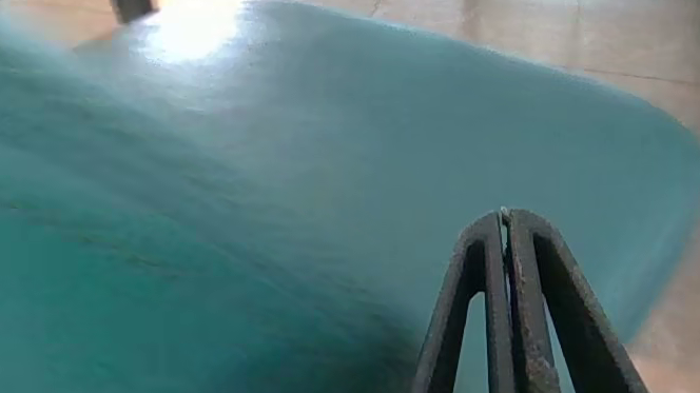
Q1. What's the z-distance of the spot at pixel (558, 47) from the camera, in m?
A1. Close to 1.91 meters.

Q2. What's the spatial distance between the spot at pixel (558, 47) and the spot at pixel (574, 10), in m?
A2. Close to 0.25 meters.

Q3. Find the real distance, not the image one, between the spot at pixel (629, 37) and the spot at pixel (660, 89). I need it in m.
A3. About 0.30 meters apart.

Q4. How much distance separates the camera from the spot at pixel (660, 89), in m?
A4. 1.70 meters or so.

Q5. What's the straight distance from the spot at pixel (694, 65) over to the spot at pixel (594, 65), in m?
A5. Roughly 0.28 meters.

